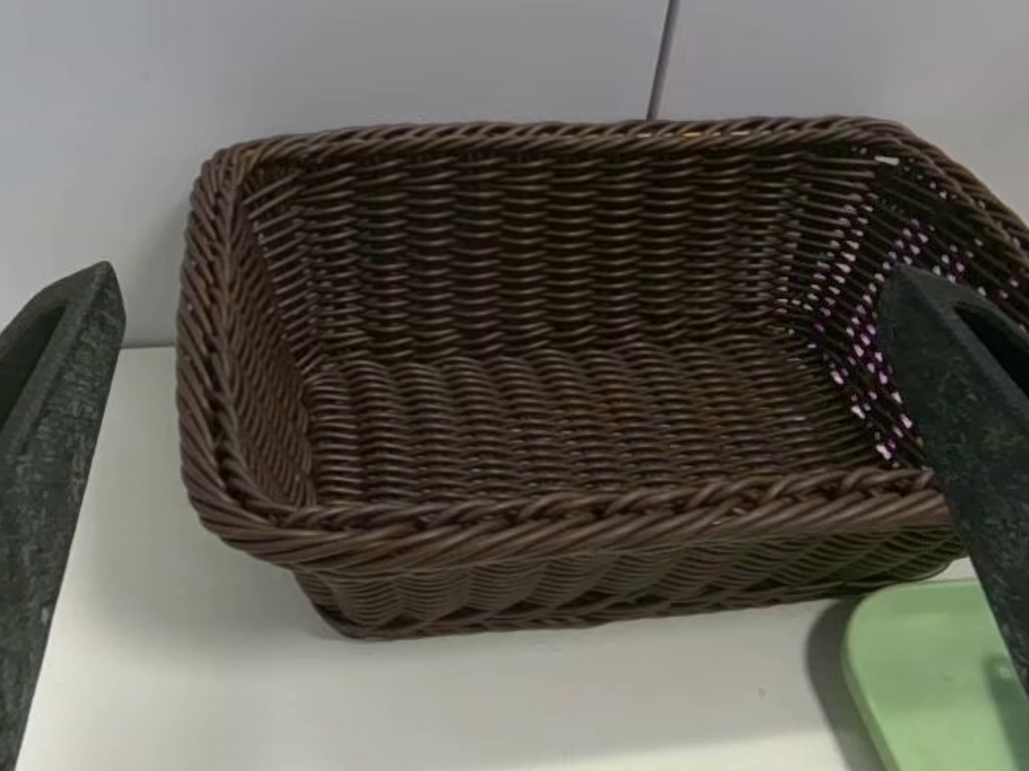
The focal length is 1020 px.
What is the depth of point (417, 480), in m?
0.393
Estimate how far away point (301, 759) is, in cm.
31.8
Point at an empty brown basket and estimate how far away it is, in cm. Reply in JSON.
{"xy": [576, 518], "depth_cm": 27.0}
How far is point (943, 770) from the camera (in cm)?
31.4
